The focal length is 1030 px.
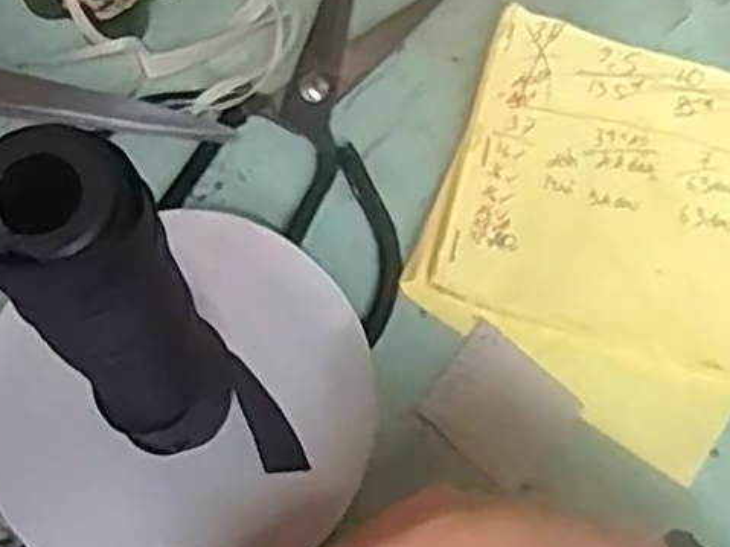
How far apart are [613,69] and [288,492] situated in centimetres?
20.1

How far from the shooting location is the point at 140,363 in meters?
0.260

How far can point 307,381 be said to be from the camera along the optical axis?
14.15 inches

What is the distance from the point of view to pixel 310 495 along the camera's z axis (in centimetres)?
35.4

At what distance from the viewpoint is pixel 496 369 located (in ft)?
1.229

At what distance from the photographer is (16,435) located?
0.350 metres

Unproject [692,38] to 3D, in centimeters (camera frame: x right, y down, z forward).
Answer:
(12.5, -9.0, 41.3)

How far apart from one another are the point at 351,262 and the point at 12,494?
14.5 cm

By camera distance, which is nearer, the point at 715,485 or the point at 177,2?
the point at 715,485

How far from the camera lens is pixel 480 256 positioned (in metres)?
0.378

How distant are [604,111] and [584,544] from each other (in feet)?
0.654

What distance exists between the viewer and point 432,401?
1.218 ft

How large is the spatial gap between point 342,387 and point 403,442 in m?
0.031

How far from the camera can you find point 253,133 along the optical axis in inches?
15.55

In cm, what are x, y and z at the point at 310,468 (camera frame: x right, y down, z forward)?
(-1.9, 6.7, 35.5)

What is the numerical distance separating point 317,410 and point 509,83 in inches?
5.62

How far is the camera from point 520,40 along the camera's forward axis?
1.308ft

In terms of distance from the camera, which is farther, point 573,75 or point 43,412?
point 573,75

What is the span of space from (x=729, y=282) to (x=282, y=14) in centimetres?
19.5

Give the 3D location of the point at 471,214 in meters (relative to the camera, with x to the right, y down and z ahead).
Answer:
(0.038, -0.021, 0.380)
